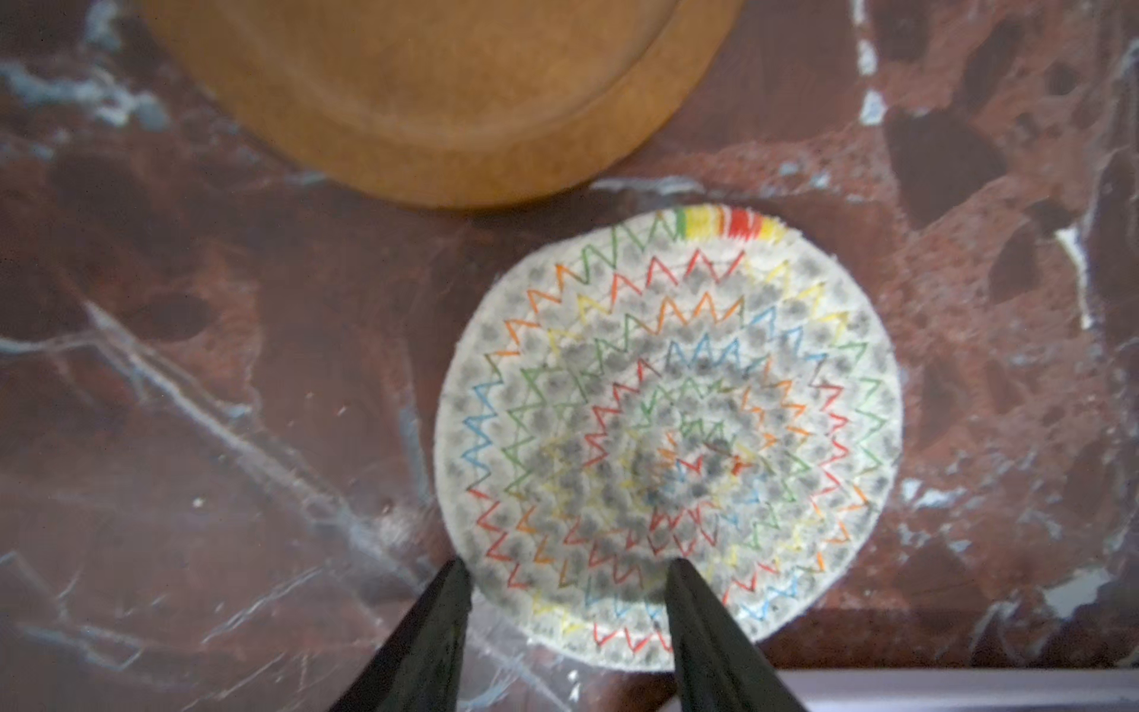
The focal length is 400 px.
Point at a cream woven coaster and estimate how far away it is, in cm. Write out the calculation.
Position in the image: (672, 419)
Edge pixels: (441, 511), (897, 364)
Apparent size = sqrt((897 - 441)**2 + (511 - 364)**2) = 479 px
Real size ~ 10.4 cm
Distance from the camera = focal length * real size / apparent size = 400 * 10.4 / 479 = 8.7 cm
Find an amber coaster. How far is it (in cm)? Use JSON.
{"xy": [444, 92], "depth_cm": 6.9}
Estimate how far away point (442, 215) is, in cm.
8.2
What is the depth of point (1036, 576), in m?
0.116
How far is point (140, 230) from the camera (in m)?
0.077
